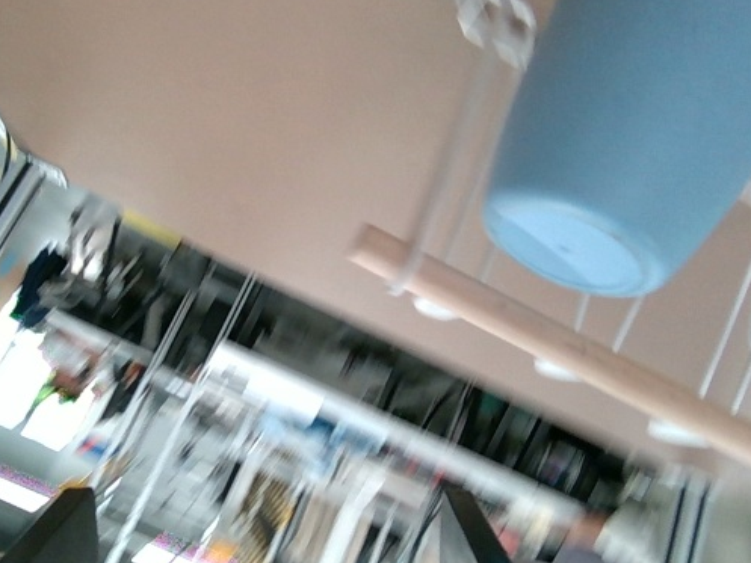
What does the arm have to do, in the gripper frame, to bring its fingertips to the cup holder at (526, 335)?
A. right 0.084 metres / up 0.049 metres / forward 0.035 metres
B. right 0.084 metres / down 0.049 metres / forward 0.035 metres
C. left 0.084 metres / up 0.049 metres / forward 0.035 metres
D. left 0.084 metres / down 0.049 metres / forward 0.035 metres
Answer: A
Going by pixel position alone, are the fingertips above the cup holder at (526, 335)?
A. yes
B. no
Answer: B
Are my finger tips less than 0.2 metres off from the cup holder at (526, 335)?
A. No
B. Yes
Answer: B
